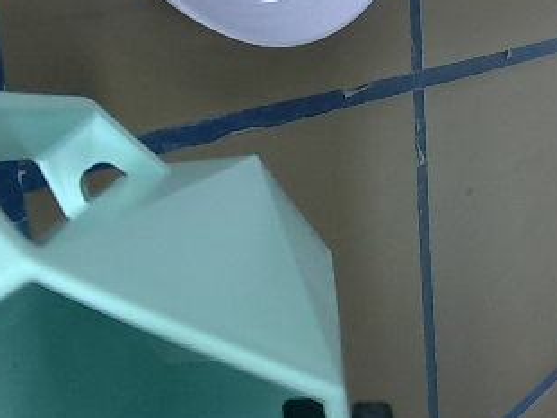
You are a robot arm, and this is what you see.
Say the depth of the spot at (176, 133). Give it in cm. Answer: 31.3 cm
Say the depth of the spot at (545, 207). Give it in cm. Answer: 57.1 cm
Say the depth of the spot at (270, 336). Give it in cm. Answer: 13.5 cm
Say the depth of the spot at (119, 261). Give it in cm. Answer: 12.9 cm
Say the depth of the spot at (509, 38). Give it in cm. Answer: 50.7 cm
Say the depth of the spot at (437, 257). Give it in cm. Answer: 47.0 cm
